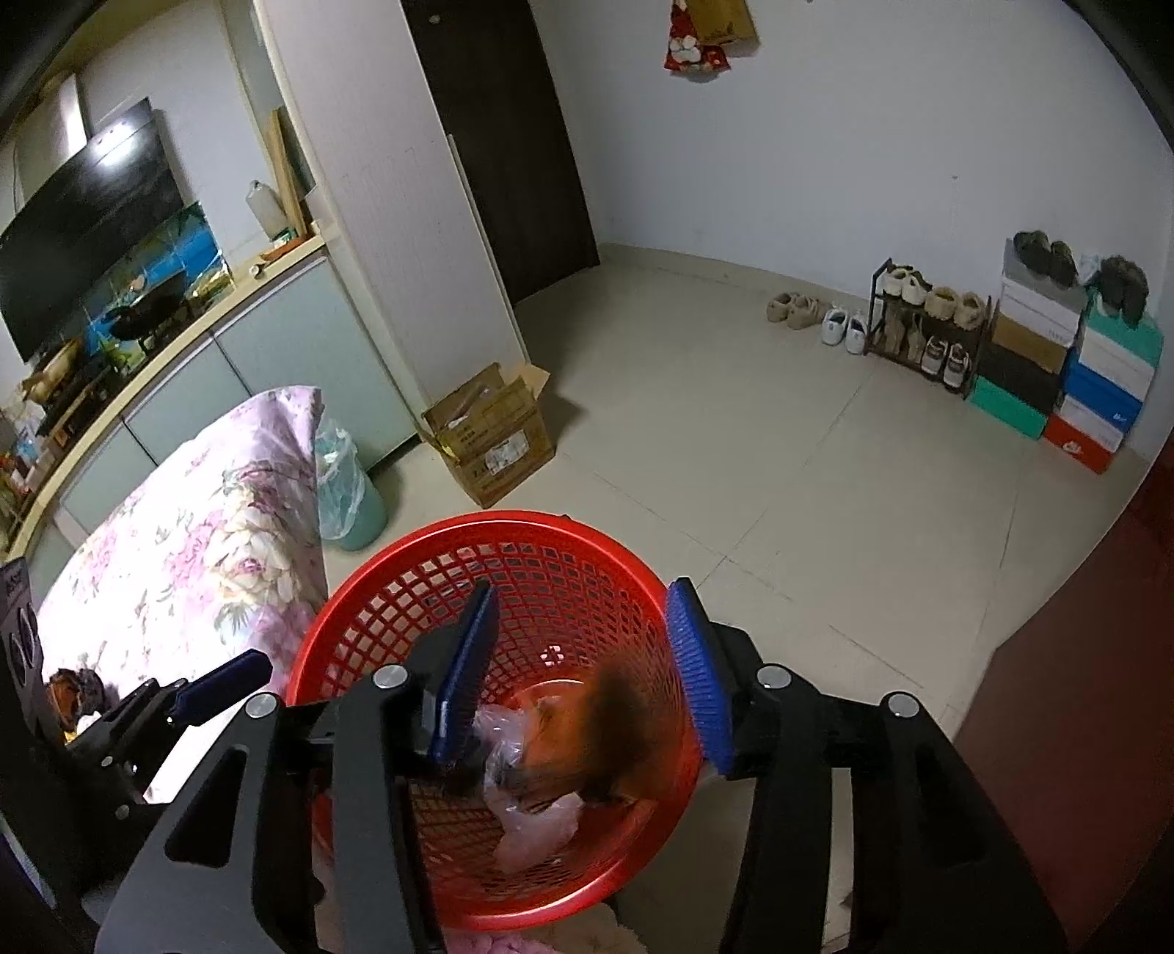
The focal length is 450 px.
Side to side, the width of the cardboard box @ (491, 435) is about 276 millimeters.
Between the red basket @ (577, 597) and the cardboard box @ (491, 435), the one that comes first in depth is the red basket.
